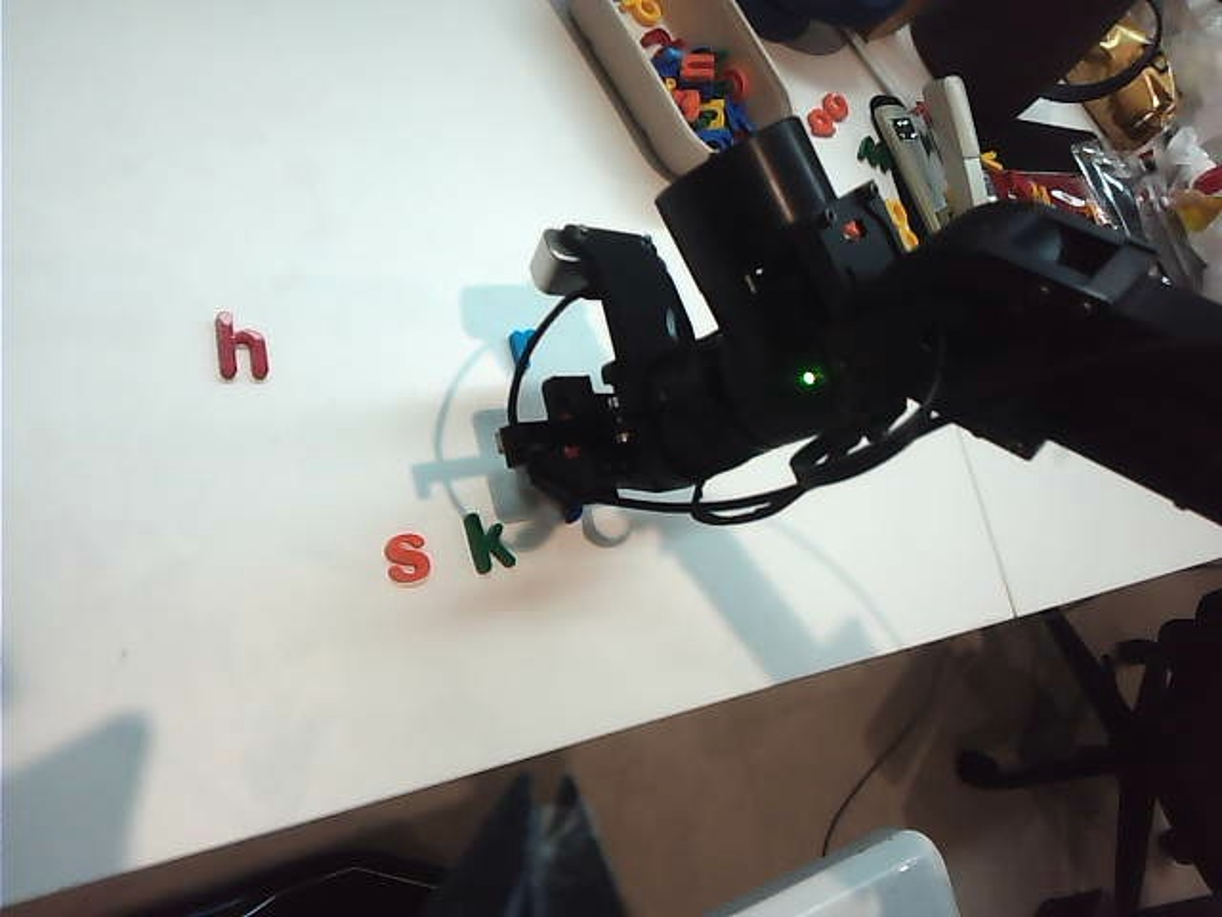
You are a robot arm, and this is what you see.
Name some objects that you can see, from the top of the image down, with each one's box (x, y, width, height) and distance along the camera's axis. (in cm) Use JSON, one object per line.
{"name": "beige plastic tray", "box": [571, 0, 221, 174], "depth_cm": 55.9}
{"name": "red letter h", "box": [216, 311, 53, 69], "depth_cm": 40.9}
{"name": "black office chair", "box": [959, 590, 263, 327], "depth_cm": 152.8}

